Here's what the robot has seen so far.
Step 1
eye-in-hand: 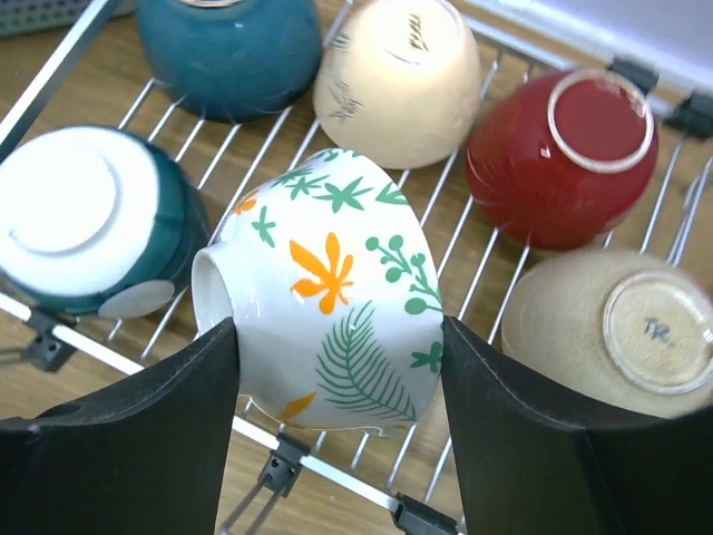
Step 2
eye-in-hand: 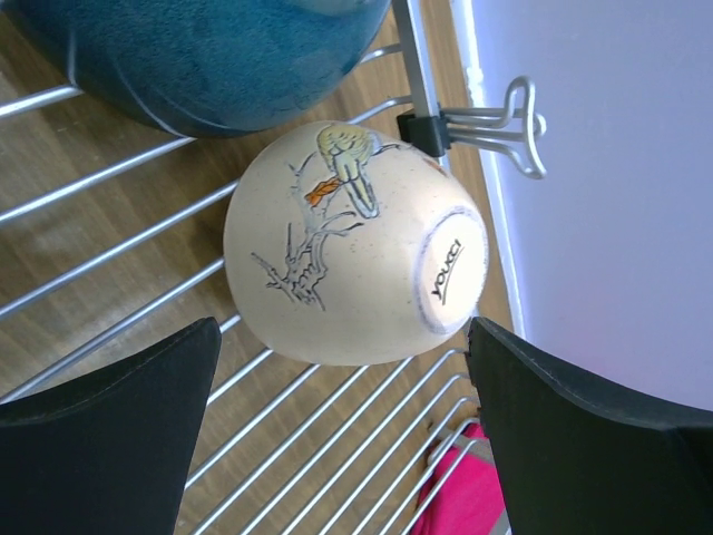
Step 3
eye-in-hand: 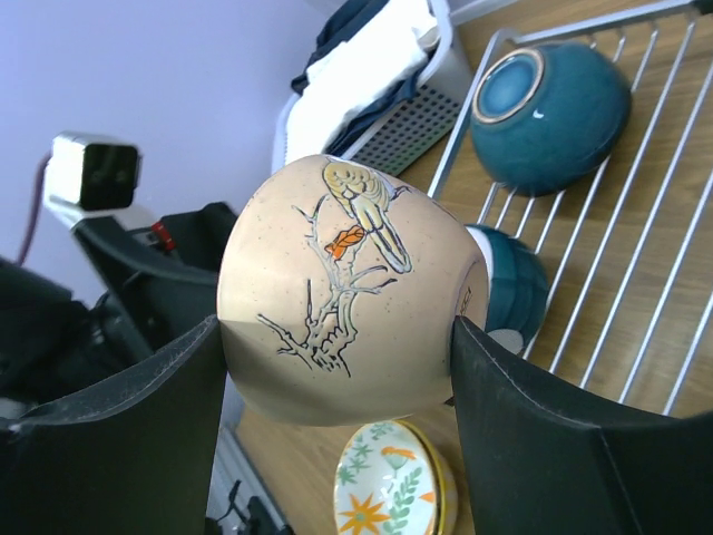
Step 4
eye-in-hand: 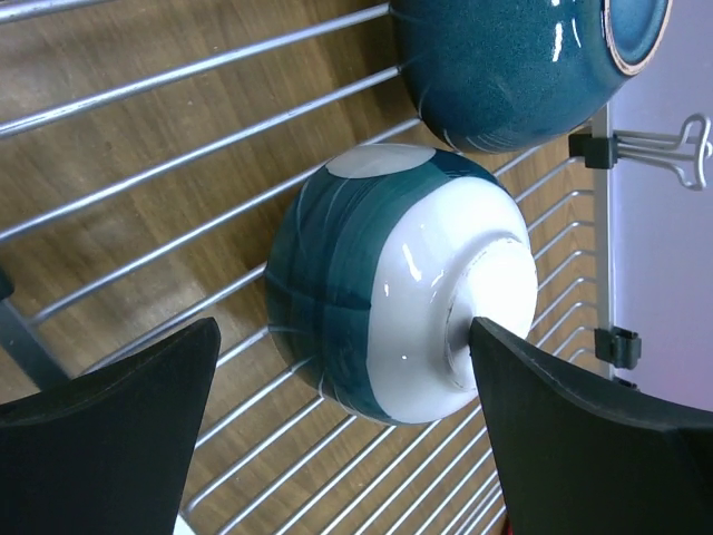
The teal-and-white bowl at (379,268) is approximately 4 inches in width.
